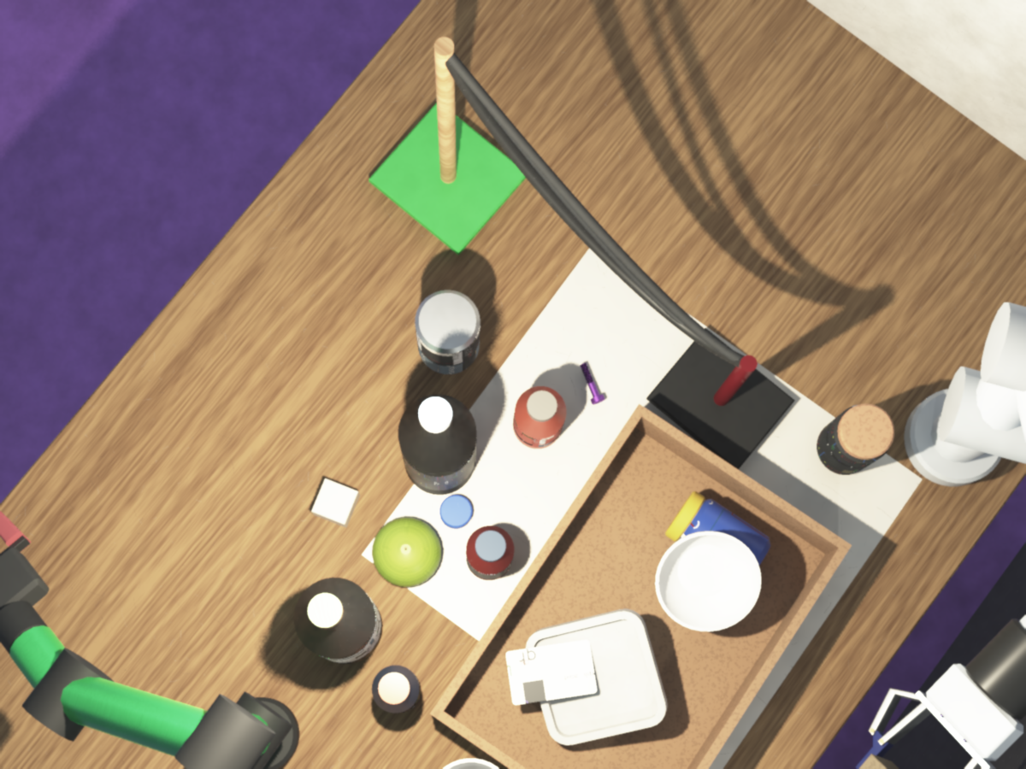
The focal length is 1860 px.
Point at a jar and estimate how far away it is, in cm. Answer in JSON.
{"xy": [855, 439], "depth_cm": 187.0}
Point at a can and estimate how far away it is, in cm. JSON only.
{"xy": [447, 331], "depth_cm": 187.9}
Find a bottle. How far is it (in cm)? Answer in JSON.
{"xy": [396, 689], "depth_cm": 181.2}
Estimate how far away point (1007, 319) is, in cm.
169.7
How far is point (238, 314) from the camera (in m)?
2.001
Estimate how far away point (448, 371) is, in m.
1.973
